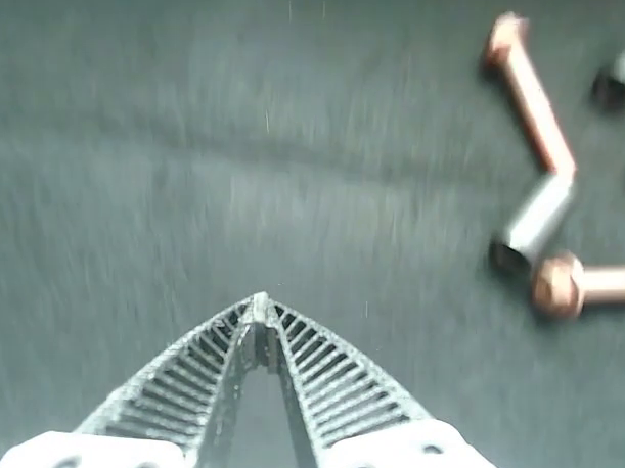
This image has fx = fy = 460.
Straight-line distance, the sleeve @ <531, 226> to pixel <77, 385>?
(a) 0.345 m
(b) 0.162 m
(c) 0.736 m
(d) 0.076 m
b
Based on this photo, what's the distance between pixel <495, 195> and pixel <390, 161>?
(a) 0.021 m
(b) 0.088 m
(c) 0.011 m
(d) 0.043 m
d
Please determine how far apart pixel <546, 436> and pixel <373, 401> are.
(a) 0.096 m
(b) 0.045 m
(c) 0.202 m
a
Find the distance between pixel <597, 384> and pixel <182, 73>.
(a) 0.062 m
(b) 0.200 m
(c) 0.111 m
b
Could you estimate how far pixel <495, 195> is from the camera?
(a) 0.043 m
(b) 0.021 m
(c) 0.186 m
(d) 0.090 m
c
